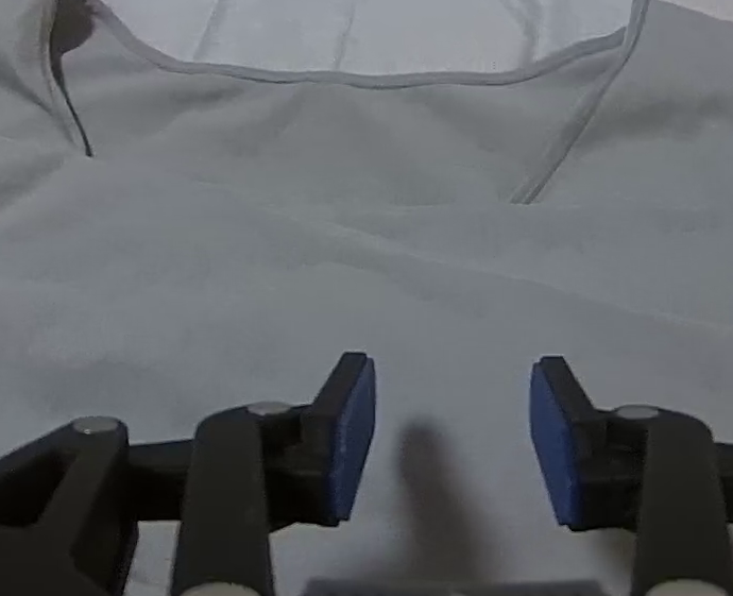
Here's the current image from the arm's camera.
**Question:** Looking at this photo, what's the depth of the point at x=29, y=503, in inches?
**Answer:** 3.3 inches

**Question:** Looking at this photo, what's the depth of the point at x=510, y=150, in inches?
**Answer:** 9.1 inches

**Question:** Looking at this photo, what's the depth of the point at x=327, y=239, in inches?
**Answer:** 9.3 inches

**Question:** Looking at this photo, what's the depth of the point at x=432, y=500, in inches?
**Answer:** 7.6 inches

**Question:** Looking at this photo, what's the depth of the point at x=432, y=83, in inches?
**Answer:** 9.8 inches

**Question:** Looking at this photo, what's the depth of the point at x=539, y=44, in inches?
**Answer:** 9.7 inches

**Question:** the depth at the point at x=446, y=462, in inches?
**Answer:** 7.7 inches

